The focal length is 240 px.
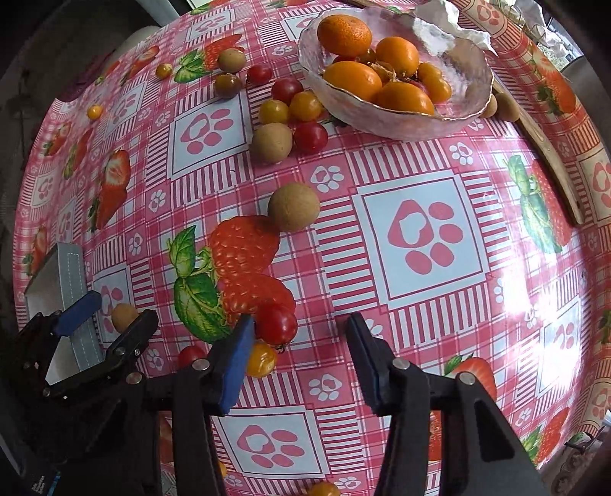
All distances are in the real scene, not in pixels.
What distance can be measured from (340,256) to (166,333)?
0.14m

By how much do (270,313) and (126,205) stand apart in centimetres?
16.8

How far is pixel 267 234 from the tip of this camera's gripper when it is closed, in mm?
57

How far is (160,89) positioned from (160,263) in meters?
0.21

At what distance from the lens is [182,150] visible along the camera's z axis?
0.16m

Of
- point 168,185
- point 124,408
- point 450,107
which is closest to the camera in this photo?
point 124,408

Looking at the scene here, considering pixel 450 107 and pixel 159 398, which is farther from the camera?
pixel 450 107

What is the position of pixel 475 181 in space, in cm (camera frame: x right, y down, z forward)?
(11.7, -5.3, 11.8)

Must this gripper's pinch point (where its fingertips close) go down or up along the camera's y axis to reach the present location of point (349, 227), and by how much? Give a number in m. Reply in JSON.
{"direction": "up", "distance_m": 0.055}

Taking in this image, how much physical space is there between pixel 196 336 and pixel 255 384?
0.166 feet

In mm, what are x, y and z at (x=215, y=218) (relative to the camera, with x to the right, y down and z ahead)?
(-55, -28, 147)

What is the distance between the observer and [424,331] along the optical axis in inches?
4.66

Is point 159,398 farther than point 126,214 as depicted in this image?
No

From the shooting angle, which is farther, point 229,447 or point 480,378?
point 229,447

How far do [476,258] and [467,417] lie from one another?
0.341 feet

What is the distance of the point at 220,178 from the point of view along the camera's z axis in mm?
150

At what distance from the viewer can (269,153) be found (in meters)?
0.13

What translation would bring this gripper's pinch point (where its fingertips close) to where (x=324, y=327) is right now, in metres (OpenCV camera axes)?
(0.013, 0.001, 0.000)

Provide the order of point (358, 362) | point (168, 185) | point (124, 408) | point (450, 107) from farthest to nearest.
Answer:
1. point (168, 185)
2. point (450, 107)
3. point (358, 362)
4. point (124, 408)

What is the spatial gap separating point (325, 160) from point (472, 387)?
141 mm

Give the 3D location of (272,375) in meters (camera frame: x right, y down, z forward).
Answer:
(-0.017, 0.071, 0.132)

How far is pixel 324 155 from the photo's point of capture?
0.452ft

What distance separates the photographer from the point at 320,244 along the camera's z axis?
133 millimetres

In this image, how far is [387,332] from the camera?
0.12 meters

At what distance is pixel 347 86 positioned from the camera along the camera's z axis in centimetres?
10.7

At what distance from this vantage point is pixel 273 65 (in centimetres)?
15.4

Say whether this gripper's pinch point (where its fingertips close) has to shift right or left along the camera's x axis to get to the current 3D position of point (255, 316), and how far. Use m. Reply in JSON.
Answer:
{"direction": "left", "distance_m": 0.026}
